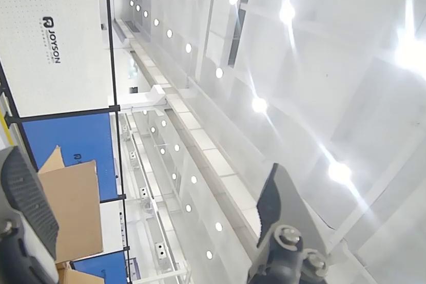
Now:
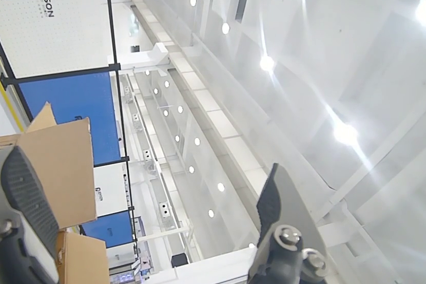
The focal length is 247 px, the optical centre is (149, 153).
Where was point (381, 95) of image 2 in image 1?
[369, 135]
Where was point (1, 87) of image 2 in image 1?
[5, 125]
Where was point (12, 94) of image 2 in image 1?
[14, 132]
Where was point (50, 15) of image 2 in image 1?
[57, 61]
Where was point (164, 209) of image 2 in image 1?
[160, 250]
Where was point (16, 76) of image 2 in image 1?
[20, 115]
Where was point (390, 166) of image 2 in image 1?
[386, 205]
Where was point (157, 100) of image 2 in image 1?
[154, 139]
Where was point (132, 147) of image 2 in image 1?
[129, 184]
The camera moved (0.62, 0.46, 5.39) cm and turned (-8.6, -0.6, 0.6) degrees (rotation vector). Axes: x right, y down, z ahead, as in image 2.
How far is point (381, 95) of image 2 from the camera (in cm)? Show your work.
Match in image 1: (369, 135)
Lens distortion: too large to triangulate
Estimated depth ≈ 240.6 cm
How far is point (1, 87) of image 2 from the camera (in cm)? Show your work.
Match in image 1: (5, 125)
Lens distortion: small
Corrected for the turn = (5, 125) rotated by (8.6, 0.6, -0.6) degrees = (4, 88)
Disparity in x = 4 - 1 = 3 px, too small to triangulate
Estimated depth ≈ 238.6 cm
